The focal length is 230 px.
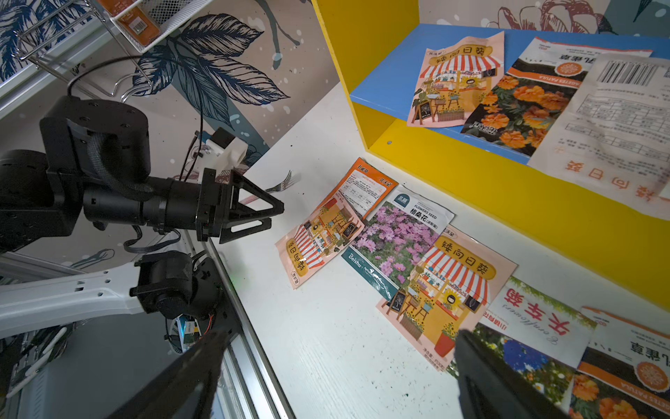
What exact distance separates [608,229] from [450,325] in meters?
0.233

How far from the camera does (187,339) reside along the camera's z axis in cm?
44.8

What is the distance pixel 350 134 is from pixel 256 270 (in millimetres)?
367

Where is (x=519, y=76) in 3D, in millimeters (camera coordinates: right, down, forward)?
(230, -153, 295)

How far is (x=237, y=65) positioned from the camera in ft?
1.960

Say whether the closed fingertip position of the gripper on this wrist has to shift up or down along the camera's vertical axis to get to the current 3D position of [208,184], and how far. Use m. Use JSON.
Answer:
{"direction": "up", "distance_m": 0.076}

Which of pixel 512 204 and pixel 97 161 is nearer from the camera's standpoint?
pixel 97 161

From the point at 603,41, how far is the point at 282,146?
0.610m

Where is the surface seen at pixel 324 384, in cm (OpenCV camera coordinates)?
(-1.7, 24.2, 34.3)

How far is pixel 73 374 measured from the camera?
525 millimetres

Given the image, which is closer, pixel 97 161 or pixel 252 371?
pixel 97 161

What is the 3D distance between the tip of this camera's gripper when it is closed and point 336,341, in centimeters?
30.6

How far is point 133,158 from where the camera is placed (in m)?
0.228

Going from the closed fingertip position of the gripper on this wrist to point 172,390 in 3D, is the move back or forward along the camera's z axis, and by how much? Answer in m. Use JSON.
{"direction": "back", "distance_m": 0.025}

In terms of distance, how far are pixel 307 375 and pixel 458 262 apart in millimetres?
279

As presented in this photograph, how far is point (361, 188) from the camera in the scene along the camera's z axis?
1.592 feet

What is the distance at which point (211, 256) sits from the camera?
0.554 meters

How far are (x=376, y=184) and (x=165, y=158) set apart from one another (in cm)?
53.3

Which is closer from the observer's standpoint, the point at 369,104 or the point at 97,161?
the point at 97,161

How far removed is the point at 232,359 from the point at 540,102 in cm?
57.0

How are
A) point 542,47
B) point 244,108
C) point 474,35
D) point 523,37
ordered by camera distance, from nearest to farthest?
point 542,47 → point 523,37 → point 474,35 → point 244,108

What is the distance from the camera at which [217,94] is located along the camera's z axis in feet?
1.970

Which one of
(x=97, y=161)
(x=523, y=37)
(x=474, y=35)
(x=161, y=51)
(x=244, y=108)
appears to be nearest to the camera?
(x=97, y=161)

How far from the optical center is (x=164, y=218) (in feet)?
0.887

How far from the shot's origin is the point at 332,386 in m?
0.339

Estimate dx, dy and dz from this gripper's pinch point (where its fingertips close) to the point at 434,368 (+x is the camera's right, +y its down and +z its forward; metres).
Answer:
(0.127, 0.145, 0.210)

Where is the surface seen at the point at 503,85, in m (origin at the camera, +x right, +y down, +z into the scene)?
(0.211, -0.142, 0.296)
